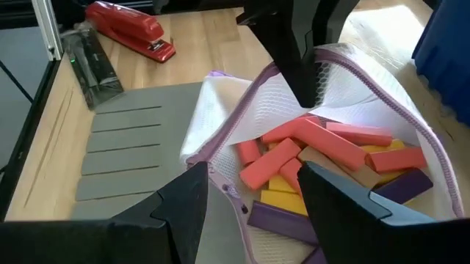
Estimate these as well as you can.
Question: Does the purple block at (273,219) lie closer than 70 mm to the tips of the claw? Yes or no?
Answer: No.

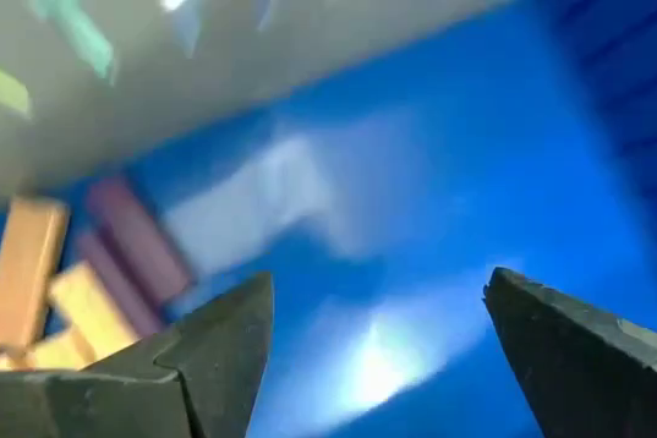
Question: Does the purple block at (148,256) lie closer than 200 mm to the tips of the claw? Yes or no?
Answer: Yes.

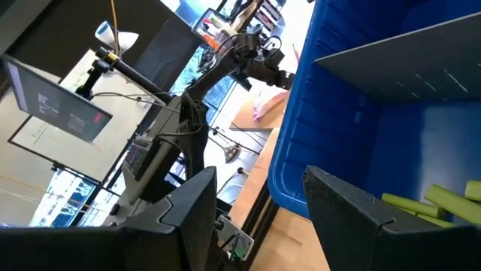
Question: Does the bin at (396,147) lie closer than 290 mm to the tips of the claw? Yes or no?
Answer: No.

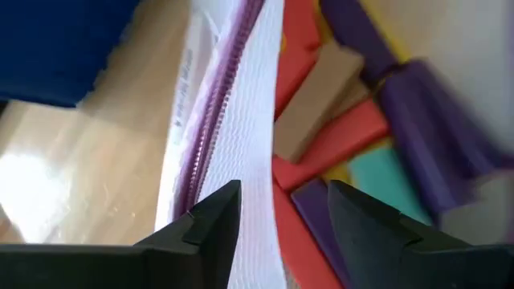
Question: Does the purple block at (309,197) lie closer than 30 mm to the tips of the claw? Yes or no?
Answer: No.

